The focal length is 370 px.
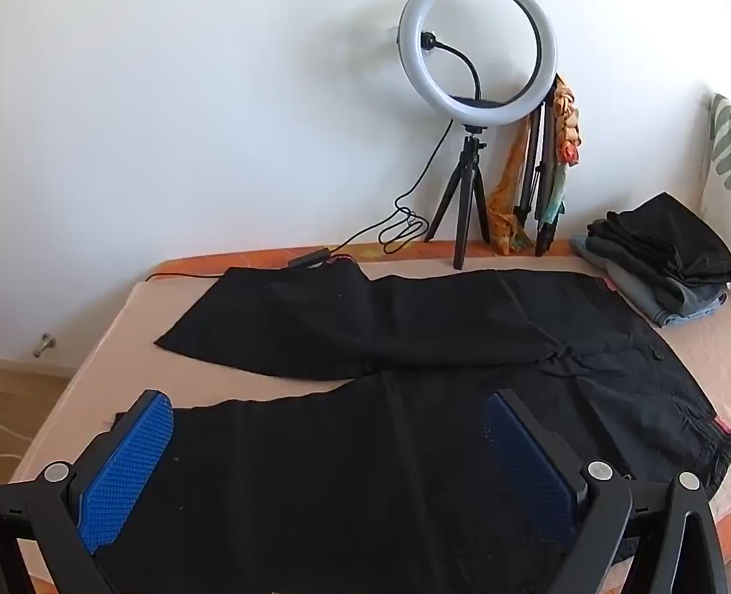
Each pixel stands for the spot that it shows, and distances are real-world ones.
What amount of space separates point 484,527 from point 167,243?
683mm

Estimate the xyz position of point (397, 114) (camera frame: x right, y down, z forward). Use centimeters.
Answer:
(5.7, -29.6, 55.0)

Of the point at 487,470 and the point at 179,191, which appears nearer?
the point at 487,470

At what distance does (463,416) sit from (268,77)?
549 millimetres

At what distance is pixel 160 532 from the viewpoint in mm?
212

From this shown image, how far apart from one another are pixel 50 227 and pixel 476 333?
0.859 metres

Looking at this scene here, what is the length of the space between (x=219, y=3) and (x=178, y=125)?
0.225 meters

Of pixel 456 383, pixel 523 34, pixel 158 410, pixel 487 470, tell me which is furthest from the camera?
pixel 523 34

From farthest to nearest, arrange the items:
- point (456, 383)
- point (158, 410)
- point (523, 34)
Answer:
point (523, 34), point (456, 383), point (158, 410)

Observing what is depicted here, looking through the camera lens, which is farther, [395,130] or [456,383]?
[395,130]

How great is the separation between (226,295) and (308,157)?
26.5 cm

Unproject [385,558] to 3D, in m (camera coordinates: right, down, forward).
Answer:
(0.019, 0.182, 0.210)

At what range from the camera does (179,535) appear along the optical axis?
21.3 centimetres

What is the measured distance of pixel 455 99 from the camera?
0.477 meters

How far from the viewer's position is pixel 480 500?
24.8cm

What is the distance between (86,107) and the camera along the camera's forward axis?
1.557 feet

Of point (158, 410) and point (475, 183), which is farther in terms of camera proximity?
point (475, 183)

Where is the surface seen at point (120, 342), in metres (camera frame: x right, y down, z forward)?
(-0.337, 0.067, 0.429)

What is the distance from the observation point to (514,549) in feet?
0.679

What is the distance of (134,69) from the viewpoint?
457 mm

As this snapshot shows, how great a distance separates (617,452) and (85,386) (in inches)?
23.13

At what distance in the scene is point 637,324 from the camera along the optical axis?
404 millimetres

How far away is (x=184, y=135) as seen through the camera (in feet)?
1.756
